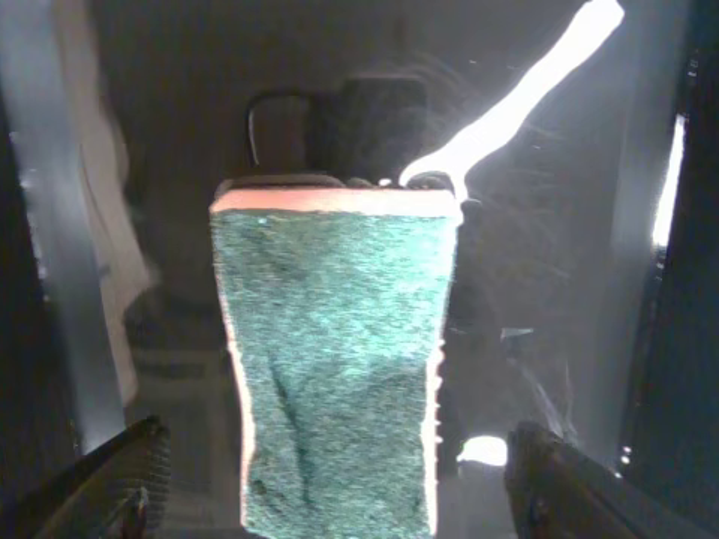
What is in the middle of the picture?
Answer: It looks like a sponge with a rough green top and pinkish-orange edges.
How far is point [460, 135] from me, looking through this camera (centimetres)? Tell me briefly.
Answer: Estimated at 12.5 centimetres.
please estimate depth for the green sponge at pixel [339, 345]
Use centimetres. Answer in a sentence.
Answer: Its depth is about 11.1 centimetres.
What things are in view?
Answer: A green-topped sponge, a dark shiny surface with bright reflections, and two dark gripper fingertips at the bottom.
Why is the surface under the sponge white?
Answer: The surface under the sponge isn't white; it is dark and shiny, with some bright white reflections.
